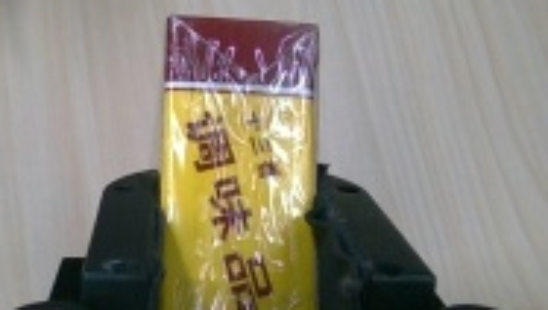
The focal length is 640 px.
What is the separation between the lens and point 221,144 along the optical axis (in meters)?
0.10

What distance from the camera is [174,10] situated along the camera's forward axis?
13.51 inches

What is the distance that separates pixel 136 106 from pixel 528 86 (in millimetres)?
217

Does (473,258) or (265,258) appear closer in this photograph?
(265,258)

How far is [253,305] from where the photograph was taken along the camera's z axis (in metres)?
0.09

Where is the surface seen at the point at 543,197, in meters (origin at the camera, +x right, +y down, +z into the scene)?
(0.137, 0.023, 0.358)

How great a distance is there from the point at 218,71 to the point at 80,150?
0.724 feet

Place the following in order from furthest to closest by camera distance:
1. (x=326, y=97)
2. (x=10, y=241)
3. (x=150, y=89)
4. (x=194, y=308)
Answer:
(x=326, y=97)
(x=150, y=89)
(x=10, y=241)
(x=194, y=308)

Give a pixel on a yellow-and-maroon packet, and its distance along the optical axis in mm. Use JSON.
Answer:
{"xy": [241, 220], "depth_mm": 95}

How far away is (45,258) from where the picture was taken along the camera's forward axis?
28.4cm

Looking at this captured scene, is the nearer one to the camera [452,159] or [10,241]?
[10,241]

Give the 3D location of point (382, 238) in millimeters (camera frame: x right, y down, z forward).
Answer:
(14, 11, 85)

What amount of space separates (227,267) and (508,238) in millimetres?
282

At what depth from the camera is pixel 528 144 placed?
0.37 meters

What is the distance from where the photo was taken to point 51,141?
11.92 inches

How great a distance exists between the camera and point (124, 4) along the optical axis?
0.34m

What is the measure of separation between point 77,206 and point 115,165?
0.03 meters

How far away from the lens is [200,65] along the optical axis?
102 mm
